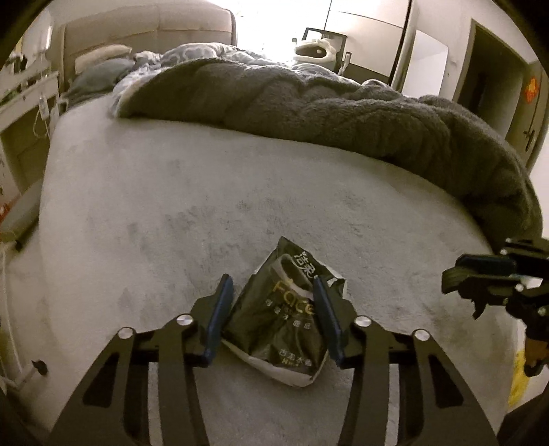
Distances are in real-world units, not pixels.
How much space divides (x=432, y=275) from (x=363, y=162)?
0.532ft

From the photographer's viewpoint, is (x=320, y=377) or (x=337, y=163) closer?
(x=320, y=377)

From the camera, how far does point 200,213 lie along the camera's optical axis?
0.507ft

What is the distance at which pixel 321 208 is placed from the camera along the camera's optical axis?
17.7 cm

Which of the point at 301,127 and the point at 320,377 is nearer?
the point at 320,377

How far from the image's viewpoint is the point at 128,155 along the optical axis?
203 millimetres

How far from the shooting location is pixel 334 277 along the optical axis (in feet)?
0.367

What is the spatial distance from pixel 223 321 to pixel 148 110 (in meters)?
0.361

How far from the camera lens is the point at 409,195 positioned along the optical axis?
217mm

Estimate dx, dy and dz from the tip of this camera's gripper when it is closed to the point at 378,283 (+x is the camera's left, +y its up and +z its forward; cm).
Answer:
(-7.5, -0.5, 0.1)

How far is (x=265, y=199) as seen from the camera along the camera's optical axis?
17.5 centimetres

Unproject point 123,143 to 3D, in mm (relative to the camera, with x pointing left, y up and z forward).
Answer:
(208, 117, 223)

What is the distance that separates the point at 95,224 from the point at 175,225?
8.1 cm

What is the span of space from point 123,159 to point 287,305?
24.5 cm

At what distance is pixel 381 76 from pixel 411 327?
82.63 inches

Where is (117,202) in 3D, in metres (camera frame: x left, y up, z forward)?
(0.140, 0.022, 0.151)

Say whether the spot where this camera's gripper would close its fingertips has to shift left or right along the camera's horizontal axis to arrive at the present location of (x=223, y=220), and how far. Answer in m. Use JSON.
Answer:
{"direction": "left", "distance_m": 0.036}

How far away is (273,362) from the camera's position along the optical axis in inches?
2.98

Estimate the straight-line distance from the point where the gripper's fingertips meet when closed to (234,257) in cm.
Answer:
2.9

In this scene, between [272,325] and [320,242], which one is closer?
[272,325]

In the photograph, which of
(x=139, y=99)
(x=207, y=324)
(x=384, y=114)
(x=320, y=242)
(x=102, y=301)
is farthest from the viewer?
(x=139, y=99)

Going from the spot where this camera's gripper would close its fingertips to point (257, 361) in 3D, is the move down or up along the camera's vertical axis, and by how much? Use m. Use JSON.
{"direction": "down", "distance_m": 0.023}

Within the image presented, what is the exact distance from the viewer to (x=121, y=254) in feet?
0.393

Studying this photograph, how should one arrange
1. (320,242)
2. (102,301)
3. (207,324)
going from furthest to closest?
(320,242) → (102,301) → (207,324)

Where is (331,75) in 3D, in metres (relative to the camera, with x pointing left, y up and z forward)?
(-0.329, 0.845, 0.924)

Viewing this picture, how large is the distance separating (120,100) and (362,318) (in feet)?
1.488

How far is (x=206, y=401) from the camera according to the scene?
0.234ft
